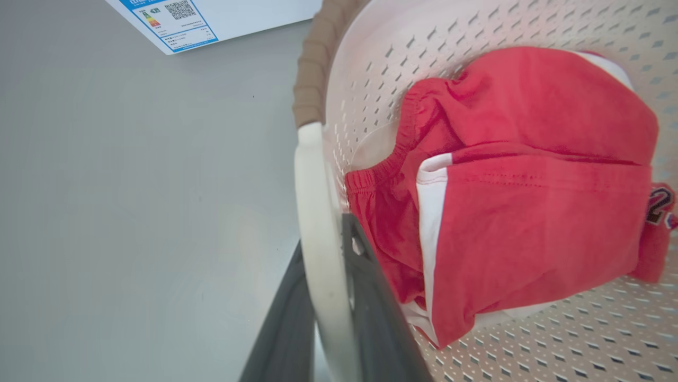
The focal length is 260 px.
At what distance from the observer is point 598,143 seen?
0.16 meters

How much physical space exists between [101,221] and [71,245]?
0.137 feet

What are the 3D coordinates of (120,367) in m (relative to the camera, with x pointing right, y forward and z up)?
(-0.200, 0.226, -0.173)

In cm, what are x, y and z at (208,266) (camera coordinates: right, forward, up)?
(-12.5, 25.0, -8.2)

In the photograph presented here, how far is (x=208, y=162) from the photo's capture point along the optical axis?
0.25 meters

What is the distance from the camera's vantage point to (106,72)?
0.26m

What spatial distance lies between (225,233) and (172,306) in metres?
0.09

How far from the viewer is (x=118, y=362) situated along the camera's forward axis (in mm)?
226

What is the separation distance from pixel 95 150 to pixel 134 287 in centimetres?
14.7

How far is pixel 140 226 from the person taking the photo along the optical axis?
25.8 centimetres

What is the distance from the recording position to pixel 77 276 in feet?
0.82

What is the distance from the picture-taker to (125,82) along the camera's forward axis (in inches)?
10.18

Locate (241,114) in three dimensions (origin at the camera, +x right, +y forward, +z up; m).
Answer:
(-0.086, 0.233, 0.061)

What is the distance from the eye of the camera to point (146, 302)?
24.9 cm

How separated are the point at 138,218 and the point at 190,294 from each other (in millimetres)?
95

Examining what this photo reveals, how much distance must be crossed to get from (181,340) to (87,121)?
0.801 feet

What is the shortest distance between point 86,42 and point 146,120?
0.369 feet

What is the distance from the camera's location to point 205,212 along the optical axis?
25.3cm
